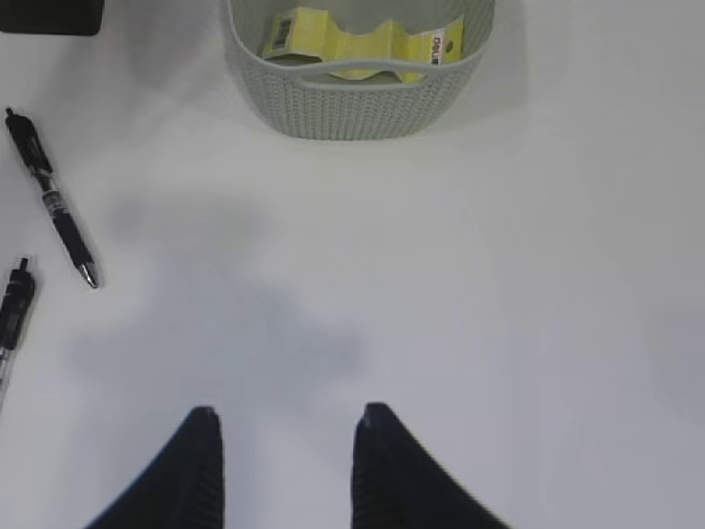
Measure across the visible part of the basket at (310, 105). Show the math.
Real span ≈ 13.0 cm
Opposite edges: (242, 70), (474, 70)
Span in pixels = 474 − 242 = 232 px
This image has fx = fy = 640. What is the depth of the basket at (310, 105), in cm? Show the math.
Distance from the camera = focal length × real span ÷ span in pixels = 640 × 13.0 ÷ 232 = 35.9 cm
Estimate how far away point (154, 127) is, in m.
0.444
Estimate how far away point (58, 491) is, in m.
0.366
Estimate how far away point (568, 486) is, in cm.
36.1
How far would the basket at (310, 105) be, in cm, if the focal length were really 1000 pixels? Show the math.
Distance from the camera = focal length × real span ÷ span in pixels = 1000 × 13.0 ÷ 232 = 56.0 cm
